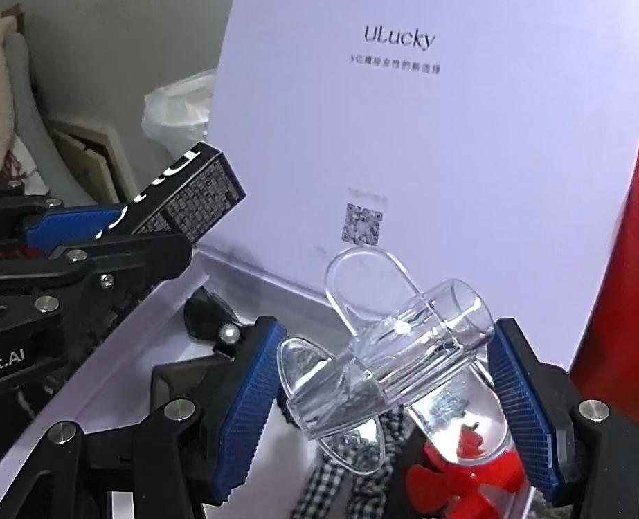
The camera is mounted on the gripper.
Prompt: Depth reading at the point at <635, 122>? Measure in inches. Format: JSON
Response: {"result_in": 5.0}

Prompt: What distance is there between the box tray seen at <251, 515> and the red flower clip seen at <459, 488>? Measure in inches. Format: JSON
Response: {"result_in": 4.2}

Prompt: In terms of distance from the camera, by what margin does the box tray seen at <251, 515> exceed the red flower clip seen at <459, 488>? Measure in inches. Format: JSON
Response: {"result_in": 1.3}

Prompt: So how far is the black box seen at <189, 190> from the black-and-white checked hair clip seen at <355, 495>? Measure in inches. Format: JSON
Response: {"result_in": 6.2}

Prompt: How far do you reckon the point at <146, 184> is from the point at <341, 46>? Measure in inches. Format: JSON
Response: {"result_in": 29.5}

